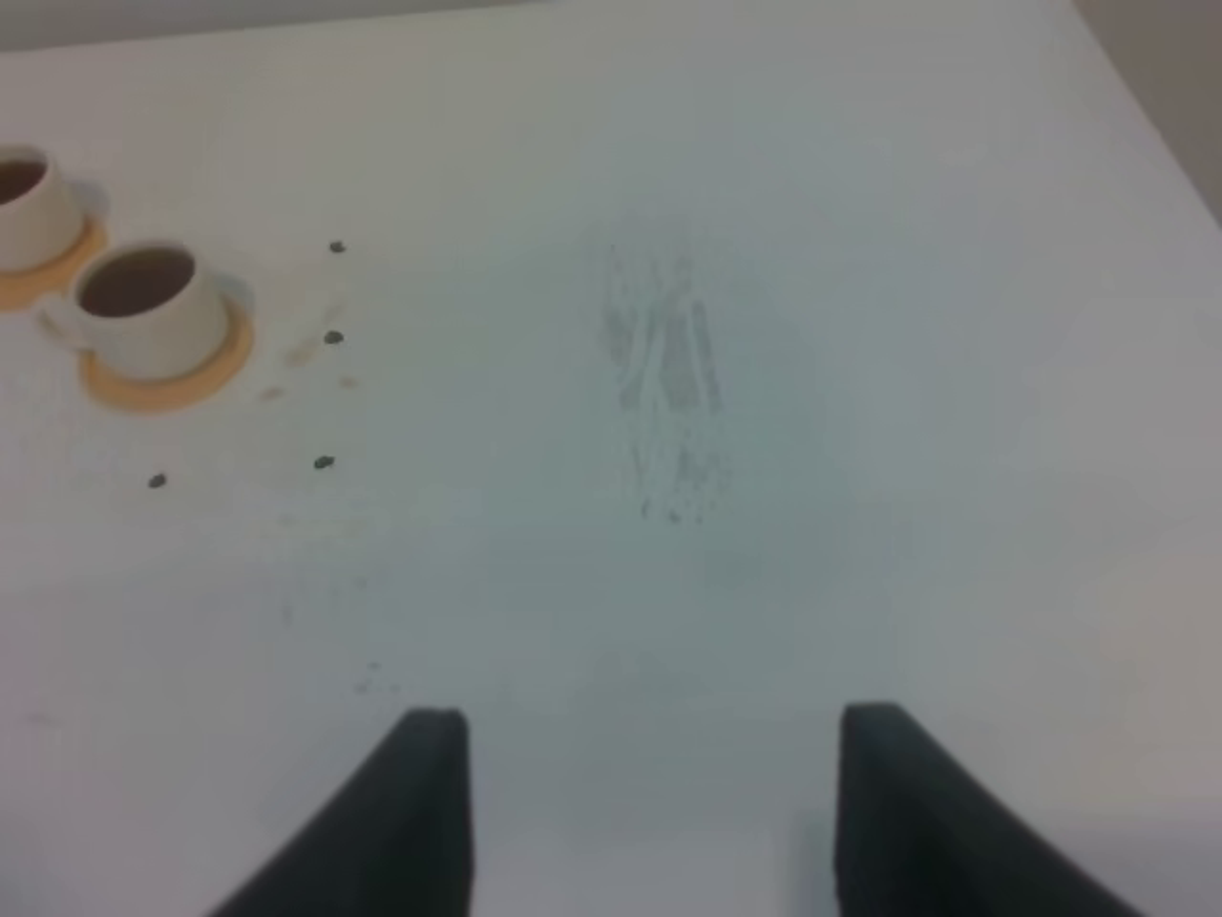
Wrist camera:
i wonder if the cups is wider than 30 millimeters
Write 1 for yes and 0 for no.
1
How far off is the cups from whoever took this picture?
About 505 millimeters.
